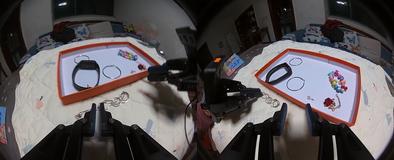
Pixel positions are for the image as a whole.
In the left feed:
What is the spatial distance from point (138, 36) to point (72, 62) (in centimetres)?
217.6

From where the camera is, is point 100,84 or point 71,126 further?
point 100,84

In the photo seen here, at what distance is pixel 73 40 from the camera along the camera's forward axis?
4.346 feet

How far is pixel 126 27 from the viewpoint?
1.827m

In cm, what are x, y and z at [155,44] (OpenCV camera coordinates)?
(138.2, -97.2, 123.7)

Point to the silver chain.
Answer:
(115, 102)

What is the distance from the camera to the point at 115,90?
0.598ft

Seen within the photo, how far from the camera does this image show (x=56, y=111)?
14.3cm

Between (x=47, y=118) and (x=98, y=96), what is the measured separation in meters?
0.129

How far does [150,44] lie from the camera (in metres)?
1.334

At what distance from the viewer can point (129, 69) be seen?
23.2 cm

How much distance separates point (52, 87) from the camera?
18.2cm

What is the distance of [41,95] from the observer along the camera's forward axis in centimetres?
16.2

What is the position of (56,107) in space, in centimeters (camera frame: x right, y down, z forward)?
(-9.6, 5.2, 14.7)

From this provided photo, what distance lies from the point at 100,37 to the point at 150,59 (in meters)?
1.698

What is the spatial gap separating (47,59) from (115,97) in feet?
1.043

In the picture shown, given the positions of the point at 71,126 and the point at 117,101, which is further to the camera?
the point at 117,101

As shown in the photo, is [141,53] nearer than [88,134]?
No
